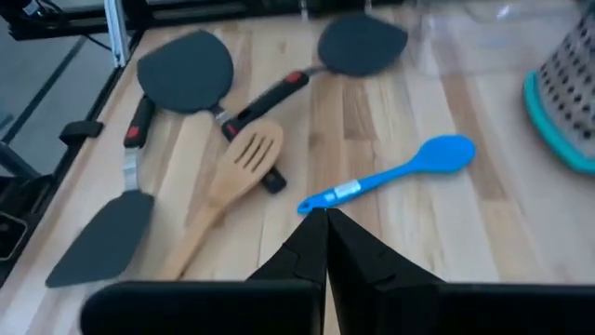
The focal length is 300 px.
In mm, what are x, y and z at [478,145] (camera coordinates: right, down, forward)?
(203, -26, 339)

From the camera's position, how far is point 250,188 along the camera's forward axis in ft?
1.06

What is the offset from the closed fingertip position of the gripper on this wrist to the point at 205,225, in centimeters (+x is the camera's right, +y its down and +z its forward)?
(-10.5, 3.9, 19.8)

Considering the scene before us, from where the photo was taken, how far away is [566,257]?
0.871 feet

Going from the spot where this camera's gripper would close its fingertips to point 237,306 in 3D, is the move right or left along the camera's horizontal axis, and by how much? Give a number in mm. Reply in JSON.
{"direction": "left", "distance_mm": 18}

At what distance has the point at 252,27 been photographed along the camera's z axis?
53.0 cm

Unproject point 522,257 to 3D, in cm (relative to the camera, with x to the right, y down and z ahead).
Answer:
(20.2, 7.9, 27.0)

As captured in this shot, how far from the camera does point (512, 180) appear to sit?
31.2 centimetres

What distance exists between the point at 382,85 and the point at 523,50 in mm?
200

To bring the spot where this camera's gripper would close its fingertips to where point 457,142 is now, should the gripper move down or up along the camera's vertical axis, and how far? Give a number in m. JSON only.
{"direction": "up", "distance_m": 0.047}

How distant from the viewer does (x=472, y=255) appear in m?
0.28

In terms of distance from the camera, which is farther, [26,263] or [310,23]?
[310,23]

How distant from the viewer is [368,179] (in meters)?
0.32

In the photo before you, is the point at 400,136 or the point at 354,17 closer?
the point at 400,136

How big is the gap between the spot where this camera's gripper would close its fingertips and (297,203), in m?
0.22

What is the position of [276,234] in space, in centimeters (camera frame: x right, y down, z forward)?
(-2.2, 6.8, 31.1)

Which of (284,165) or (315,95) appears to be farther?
(315,95)

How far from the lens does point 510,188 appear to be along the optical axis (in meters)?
0.31

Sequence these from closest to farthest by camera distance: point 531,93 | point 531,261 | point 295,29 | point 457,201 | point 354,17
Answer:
1. point 531,261
2. point 457,201
3. point 531,93
4. point 354,17
5. point 295,29

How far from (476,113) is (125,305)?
41.5 cm

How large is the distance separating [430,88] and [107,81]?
499 mm

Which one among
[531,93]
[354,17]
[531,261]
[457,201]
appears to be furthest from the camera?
[354,17]

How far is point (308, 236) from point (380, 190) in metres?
0.26

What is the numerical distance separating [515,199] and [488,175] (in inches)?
1.33

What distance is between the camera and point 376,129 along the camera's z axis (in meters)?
0.37

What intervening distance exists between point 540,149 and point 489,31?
21.5 centimetres

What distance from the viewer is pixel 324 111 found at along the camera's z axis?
0.40 metres
